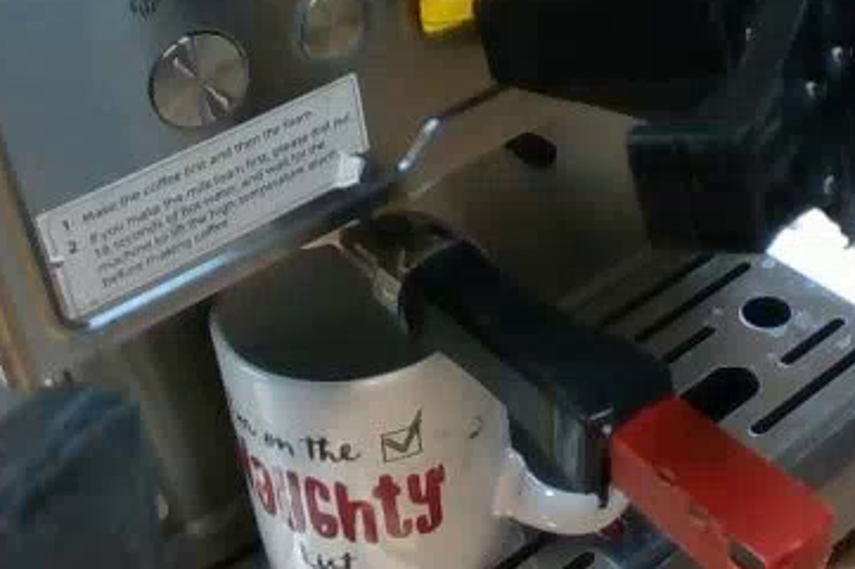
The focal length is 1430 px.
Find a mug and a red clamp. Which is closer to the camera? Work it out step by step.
Mug: pixel (389, 477), depth: about 40.3 cm
Red clamp: pixel (751, 525), depth: about 27.8 cm
Comparison: 27.8 < 40.3
Closer to the camera: red clamp
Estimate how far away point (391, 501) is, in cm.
40.8
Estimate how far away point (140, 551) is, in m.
0.12
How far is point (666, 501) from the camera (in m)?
0.29
